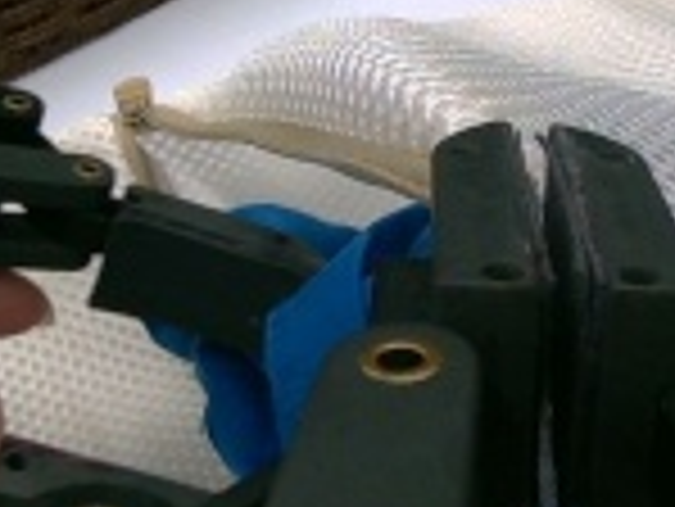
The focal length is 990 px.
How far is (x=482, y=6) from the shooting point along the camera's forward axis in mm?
360

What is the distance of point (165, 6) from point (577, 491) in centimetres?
35.4

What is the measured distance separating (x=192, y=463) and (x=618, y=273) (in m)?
0.167

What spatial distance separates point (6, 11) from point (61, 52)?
0.090ft

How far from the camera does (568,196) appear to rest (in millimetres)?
93

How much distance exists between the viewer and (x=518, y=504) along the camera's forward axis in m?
0.084

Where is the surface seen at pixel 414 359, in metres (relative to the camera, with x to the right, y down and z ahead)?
(0.006, 0.008, 0.076)

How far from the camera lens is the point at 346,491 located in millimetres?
62

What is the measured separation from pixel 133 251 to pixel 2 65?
0.746 feet

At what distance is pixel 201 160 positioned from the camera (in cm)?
24.0

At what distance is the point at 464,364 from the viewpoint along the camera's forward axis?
0.241ft

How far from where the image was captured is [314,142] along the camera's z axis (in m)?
0.215

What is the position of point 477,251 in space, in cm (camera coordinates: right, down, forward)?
(1.2, 0.0, 8.5)

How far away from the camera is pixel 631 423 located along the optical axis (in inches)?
3.12

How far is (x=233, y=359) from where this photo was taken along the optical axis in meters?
0.186

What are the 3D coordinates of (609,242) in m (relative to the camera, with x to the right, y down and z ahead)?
(0.023, -0.001, 0.083)

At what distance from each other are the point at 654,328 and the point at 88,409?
0.633ft
